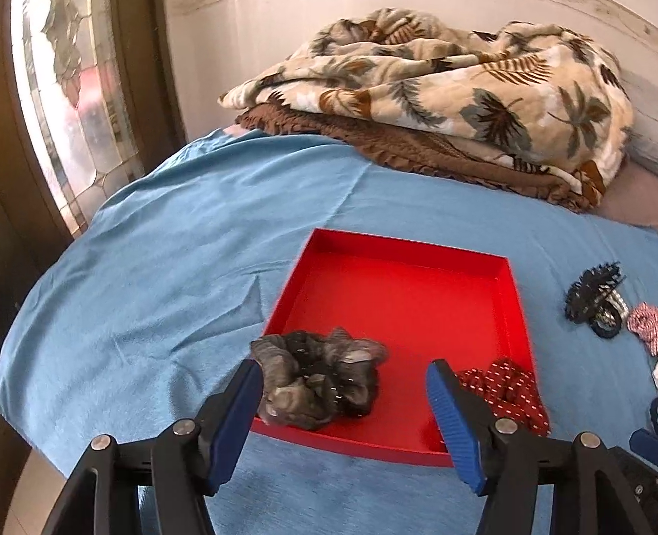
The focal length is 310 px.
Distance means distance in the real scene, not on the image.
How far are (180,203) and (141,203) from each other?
0.313 feet

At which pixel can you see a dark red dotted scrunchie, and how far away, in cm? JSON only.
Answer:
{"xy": [503, 390], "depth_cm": 18.8}

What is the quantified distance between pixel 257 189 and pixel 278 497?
0.464 meters

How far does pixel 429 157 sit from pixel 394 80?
0.579ft

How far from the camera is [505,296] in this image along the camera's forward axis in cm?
30.1

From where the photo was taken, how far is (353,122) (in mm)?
598

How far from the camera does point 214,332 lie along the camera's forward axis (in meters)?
0.289

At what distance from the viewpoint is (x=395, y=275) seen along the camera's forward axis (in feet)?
1.125

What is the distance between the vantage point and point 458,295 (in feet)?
1.045

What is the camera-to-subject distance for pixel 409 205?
1.529ft

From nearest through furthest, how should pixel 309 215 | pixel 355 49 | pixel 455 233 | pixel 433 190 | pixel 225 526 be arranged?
pixel 225 526 → pixel 455 233 → pixel 309 215 → pixel 433 190 → pixel 355 49

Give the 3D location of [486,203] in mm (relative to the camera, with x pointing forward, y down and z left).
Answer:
(479, -115, -273)

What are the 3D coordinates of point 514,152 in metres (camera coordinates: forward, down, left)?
(0.469, -0.221, -0.341)

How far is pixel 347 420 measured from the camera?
8.67 inches

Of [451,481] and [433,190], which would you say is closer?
[451,481]

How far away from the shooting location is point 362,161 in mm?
579

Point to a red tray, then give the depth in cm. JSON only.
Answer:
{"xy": [412, 294], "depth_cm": 32.2}

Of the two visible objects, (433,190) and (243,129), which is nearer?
(433,190)

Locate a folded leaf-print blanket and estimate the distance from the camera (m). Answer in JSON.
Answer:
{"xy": [448, 84], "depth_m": 0.475}

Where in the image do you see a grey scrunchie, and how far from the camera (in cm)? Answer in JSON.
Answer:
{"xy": [318, 379], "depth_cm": 20.5}

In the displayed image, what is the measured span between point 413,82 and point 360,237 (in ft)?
1.251
